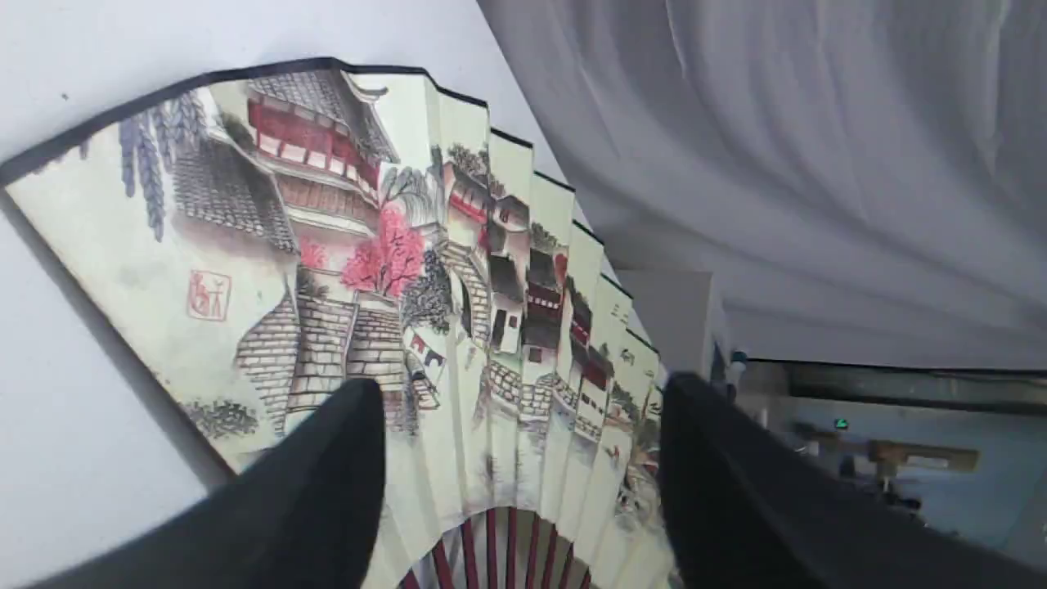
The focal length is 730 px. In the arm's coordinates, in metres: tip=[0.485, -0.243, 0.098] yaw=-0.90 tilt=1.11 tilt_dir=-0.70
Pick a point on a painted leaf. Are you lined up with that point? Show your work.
Painted leaf: at (312, 254)
Where the gripper would land, going straight down: (40, 334)
Gap right in the picture ≈ 0.096 m
Gap up in the picture ≈ 0.005 m
Picture right, in the arm's axes = (cos(yaw), sin(yaw)) = (cos(-0.90), sin(-0.90)) = (0.622, -0.783)
Picture up, in the arm's axes = (-sin(yaw), cos(yaw)) = (0.783, 0.622)
Move = gap right * picture right + gap up * picture up = 0.096 * (0.622, -0.783) + 0.005 * (0.783, 0.622) = (0.064, -0.072) m
Goal = tip + move = (0.485, -0.243) + (0.064, -0.072) = (0.549, -0.315) m
Distance to move = sqrt(0.064^2 + (-0.072)^2) = 0.096 m
Lined up (within 0.02 m)? 0.096 >= 0.02, so no
